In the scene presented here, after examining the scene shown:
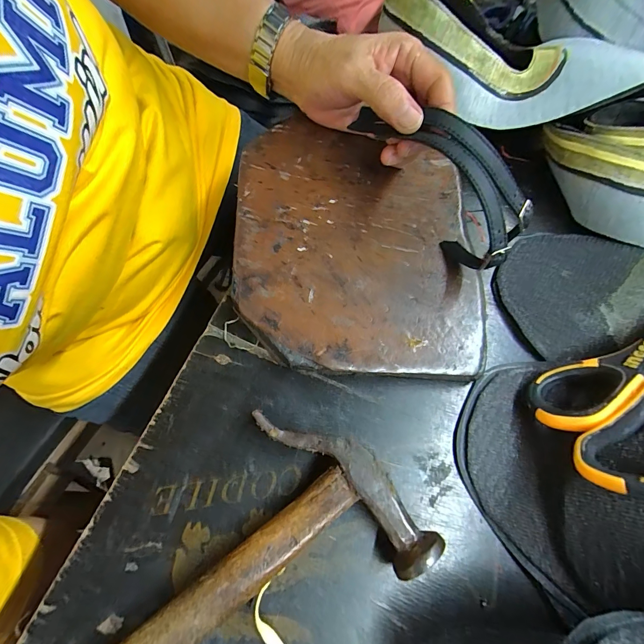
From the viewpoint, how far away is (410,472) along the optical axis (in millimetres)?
200

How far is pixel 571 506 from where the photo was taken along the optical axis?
173 mm

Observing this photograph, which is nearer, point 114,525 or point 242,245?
point 114,525

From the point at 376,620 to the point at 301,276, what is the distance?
0.194 meters

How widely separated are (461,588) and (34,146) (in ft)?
1.008

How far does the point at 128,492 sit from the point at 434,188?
289mm

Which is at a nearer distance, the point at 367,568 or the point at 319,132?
the point at 367,568

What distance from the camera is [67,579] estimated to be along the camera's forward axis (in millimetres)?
166

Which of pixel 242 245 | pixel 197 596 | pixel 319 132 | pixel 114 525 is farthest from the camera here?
pixel 319 132

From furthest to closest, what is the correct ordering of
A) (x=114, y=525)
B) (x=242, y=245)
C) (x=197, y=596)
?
(x=242, y=245)
(x=114, y=525)
(x=197, y=596)

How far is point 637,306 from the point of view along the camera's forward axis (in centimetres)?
22.2

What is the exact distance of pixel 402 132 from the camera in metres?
0.215

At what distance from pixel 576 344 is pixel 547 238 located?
0.095 m

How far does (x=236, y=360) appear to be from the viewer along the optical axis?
0.722 ft

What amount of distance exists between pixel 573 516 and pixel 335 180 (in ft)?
0.844

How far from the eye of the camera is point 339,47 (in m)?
0.217

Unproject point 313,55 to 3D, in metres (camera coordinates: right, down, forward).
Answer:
(-0.006, -0.188, 0.238)

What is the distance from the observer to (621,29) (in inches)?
11.72

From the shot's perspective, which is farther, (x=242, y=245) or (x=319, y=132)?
(x=319, y=132)

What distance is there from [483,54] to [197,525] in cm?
39.3

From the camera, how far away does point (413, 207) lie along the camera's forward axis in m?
0.258

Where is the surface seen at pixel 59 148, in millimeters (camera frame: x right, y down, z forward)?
(-131, -86, 168)

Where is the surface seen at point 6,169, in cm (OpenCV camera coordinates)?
(-14.3, -6.9, 15.3)
